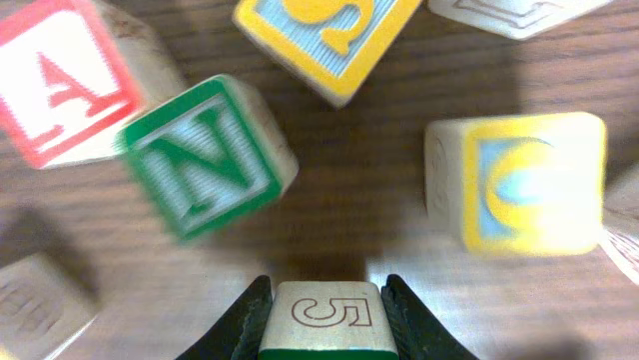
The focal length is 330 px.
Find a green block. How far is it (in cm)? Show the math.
Position in the image: (212, 161)
Opposite edges: (175, 98), (241, 214)
Apparent size = sqrt((241 - 175)**2 + (214 - 98)**2) = 133 px
Real size ~ 2.9 cm
Distance from the camera = focal length * real size / apparent size = 330 * 2.9 / 133 = 7.2 cm
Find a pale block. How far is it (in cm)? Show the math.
Position in the image: (515, 165)
Opposite edges: (515, 116), (515, 253)
Apparent size = 253 - 116 = 137 px
Real size ~ 3.1 cm
Distance from the camera = focal length * real size / apparent size = 330 * 3.1 / 137 = 7.5 cm
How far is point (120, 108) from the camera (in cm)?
7.0
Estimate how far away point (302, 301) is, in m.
0.083
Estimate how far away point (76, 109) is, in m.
0.071
